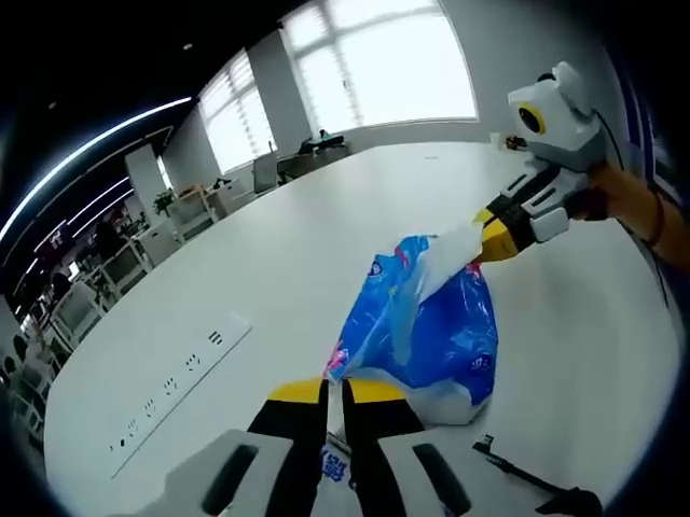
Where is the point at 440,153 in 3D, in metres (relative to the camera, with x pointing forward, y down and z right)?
(0.873, -0.552, 0.455)

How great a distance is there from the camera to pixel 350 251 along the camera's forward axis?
327 millimetres

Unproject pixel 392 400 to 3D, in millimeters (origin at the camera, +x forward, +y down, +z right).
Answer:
(84, 53, 22)

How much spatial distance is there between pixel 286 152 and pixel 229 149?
1.618m

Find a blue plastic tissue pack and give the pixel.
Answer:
(431, 334)

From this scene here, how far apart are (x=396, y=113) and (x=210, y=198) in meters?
2.611

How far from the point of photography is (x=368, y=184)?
0.612m

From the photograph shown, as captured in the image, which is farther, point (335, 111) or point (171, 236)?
point (171, 236)

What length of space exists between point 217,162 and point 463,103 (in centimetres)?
423.1

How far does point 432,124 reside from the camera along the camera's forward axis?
1458mm

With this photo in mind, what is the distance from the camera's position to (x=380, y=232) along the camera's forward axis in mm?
355

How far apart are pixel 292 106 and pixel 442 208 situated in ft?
8.681

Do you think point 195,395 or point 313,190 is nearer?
point 195,395

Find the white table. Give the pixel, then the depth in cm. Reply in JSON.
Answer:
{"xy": [270, 269], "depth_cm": 34.4}

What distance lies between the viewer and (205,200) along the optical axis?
2.379 meters

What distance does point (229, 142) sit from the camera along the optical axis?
3.200 meters

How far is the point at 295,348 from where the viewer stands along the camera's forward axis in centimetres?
20.6

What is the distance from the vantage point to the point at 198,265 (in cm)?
45.9

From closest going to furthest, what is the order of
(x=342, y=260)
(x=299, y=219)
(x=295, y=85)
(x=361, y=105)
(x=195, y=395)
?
(x=195, y=395), (x=342, y=260), (x=299, y=219), (x=361, y=105), (x=295, y=85)
